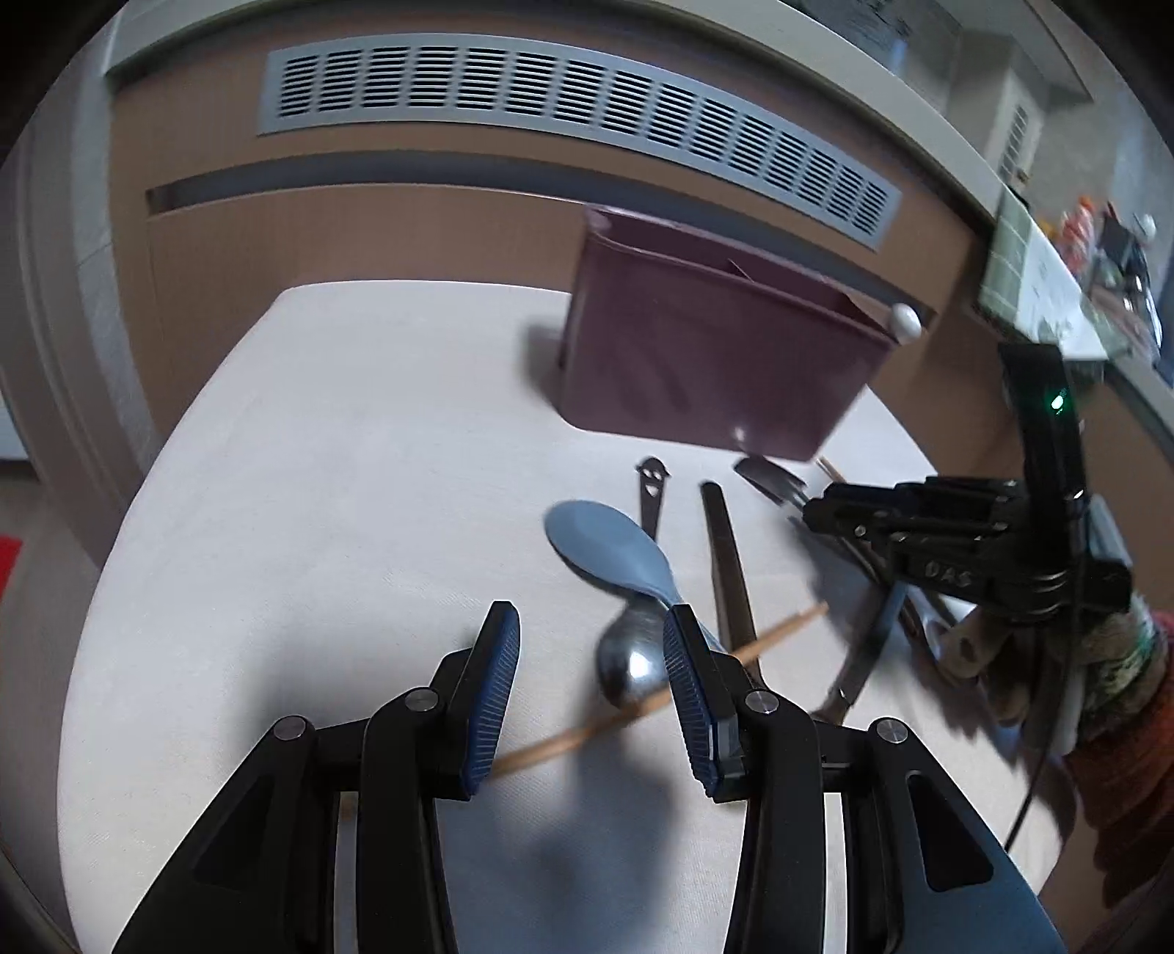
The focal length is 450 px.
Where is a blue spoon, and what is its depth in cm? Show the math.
Location: (596, 538)
Endpoints: (550, 509), (677, 589)
Apparent span = √((677 − 550)² + (589 − 509)²) = 150 px
True span ≈ 6.3 cm
Depth = focal length × true span ÷ apparent span = 450 × 6.3 ÷ 150 = 18.9 cm
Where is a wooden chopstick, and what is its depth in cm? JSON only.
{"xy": [577, 737], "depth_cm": 13.2}
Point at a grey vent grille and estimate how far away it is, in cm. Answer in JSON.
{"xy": [739, 150], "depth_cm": 28.0}
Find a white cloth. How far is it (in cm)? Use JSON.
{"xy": [356, 485], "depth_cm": 18.0}
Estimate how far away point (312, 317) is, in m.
0.27
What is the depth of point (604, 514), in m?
0.19
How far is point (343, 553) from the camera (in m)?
0.16
